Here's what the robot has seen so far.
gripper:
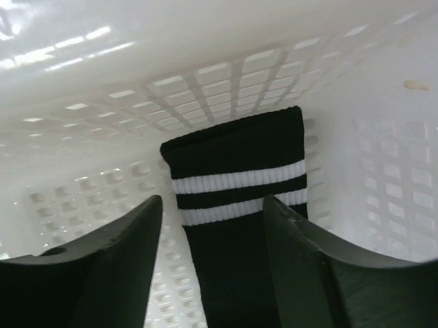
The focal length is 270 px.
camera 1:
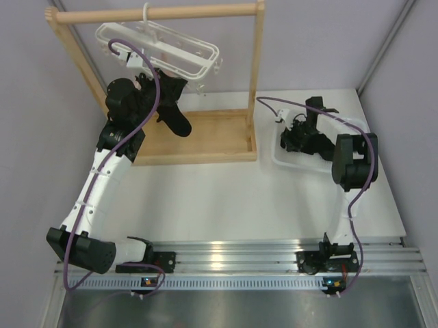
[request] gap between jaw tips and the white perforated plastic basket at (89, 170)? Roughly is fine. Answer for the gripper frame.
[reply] 3 inches.
